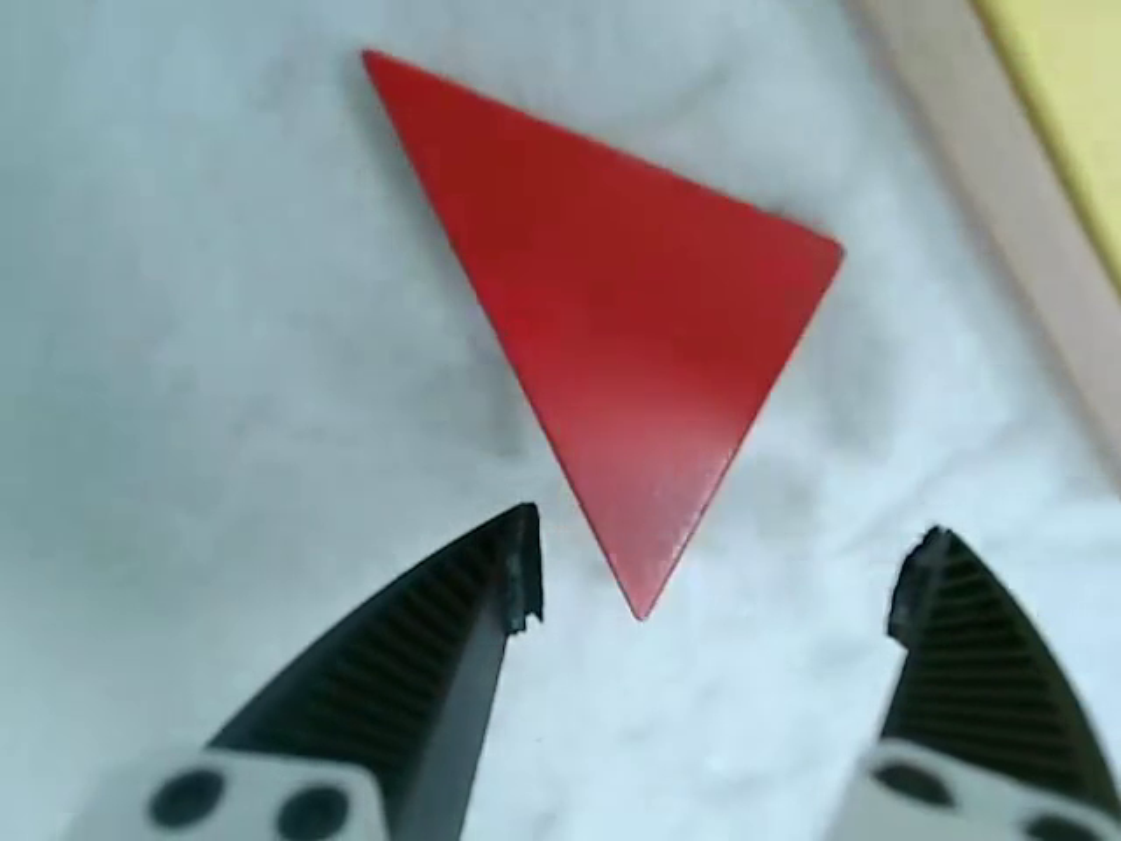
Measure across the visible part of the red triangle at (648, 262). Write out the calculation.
Real size ≈ 4.2 cm
Edges: (498, 337), (758, 208)
Apparent size = sqrt((758 - 498)^2 + (337 - 208)^2) = 290 px
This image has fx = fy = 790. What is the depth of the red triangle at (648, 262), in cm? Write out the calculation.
Depth = focal length * real size / apparent size = 790 * 4.2 / 290 = 11.4 cm
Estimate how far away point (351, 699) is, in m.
0.089
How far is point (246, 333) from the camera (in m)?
0.125
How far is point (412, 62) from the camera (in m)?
0.109
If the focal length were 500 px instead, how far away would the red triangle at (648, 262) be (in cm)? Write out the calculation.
Depth = focal length * real size / apparent size = 500 * 4.2 / 290 = 7.2 cm
